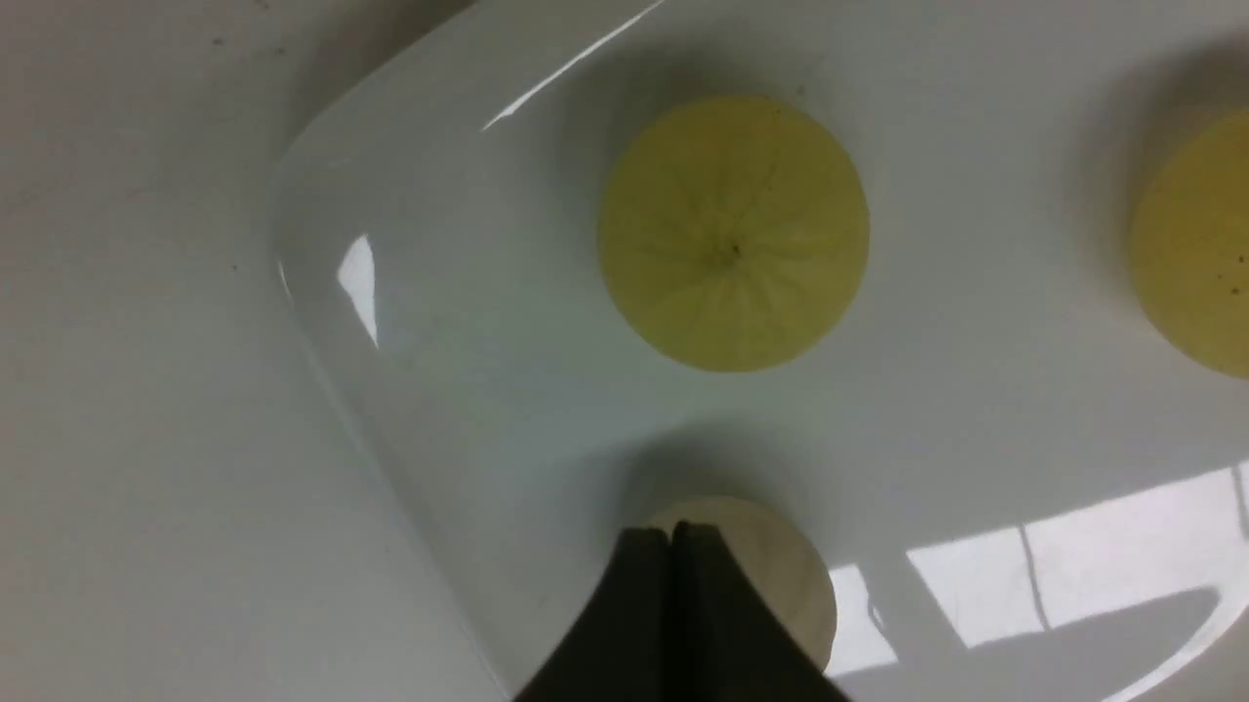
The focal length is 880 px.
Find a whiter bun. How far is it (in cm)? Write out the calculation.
Location: (785, 576)
Edge pixels: (690, 500), (837, 621)
Size in pixels = sqrt((837 - 690)**2 + (621 - 500)**2) = 190 px
True size ~ 4.3 cm
Depth = focal length * true size / size in pixels = 880 * 4.3 / 190 = 19.9 cm
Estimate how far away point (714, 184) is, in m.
0.164
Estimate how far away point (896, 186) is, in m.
0.200
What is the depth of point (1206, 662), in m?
0.225
